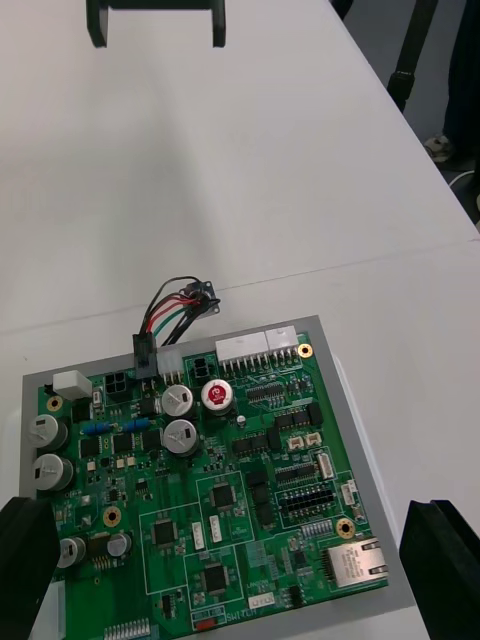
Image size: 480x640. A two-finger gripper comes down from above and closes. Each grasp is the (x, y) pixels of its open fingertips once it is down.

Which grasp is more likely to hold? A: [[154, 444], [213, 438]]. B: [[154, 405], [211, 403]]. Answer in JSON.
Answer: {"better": "A", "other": "blocked"}

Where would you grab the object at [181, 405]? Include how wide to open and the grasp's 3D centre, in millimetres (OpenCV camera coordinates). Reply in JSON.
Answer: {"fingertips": [[177, 371], [190, 478]], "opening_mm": 62, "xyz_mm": [-29, 58, 226]}

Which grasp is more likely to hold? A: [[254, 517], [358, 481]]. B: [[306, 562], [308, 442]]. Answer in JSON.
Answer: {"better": "A", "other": "slips"}

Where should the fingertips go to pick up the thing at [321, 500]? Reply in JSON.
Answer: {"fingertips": [[302, 474], [315, 527]]}

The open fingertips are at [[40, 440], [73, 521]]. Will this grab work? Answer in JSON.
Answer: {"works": false, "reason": "blocked"}

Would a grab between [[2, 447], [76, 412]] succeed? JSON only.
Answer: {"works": false, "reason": "misses"}

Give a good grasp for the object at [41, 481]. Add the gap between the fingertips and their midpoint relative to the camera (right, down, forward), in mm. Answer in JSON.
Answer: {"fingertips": [[19, 496], [93, 451]], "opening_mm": 45, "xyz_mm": [-98, 85, 217]}

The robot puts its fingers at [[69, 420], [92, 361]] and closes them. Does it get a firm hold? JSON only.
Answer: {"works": true}

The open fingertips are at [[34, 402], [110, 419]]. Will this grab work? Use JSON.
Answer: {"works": false, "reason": "slips"}

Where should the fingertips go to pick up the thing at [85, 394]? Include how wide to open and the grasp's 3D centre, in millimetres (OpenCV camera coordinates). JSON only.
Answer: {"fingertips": [[73, 420], [95, 363]], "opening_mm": 36, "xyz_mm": [-89, 42, 234]}

